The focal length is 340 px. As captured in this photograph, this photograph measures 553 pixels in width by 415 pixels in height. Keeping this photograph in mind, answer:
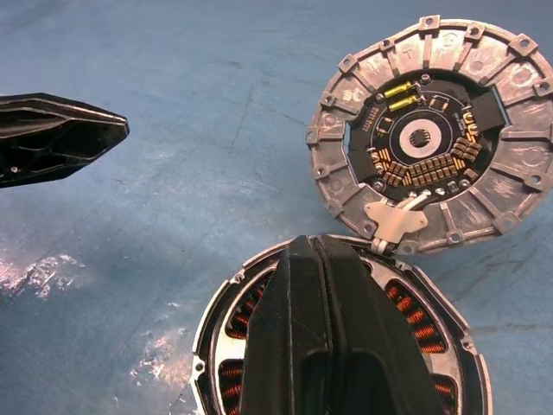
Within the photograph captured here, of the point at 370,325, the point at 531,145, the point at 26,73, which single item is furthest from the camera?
the point at 26,73

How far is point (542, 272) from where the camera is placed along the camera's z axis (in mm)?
165

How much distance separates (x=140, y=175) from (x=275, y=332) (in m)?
0.183

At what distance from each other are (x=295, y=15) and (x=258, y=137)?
19.8 centimetres

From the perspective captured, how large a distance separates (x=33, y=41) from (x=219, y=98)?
0.240 metres

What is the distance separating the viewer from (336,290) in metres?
0.071

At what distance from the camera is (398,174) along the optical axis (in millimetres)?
144

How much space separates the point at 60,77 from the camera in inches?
11.95

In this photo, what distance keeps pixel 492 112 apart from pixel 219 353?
5.31 inches

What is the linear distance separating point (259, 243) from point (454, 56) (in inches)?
4.83

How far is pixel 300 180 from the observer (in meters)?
0.211

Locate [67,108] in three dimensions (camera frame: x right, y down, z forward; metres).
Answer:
(-0.072, -0.035, 0.120)

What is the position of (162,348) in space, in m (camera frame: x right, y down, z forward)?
(-0.049, 0.063, 0.152)

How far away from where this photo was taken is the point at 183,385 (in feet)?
0.468

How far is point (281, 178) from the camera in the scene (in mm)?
212

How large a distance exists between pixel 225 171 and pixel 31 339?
5.24 inches

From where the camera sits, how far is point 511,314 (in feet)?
0.504

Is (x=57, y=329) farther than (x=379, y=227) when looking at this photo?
Yes

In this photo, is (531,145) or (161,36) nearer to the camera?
(531,145)

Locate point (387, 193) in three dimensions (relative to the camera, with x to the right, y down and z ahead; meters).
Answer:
(0.049, -0.006, 0.145)

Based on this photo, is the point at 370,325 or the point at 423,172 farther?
the point at 423,172

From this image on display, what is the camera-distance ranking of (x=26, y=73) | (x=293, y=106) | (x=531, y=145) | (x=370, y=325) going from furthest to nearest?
1. (x=26, y=73)
2. (x=293, y=106)
3. (x=531, y=145)
4. (x=370, y=325)

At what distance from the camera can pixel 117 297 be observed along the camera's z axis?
168 millimetres
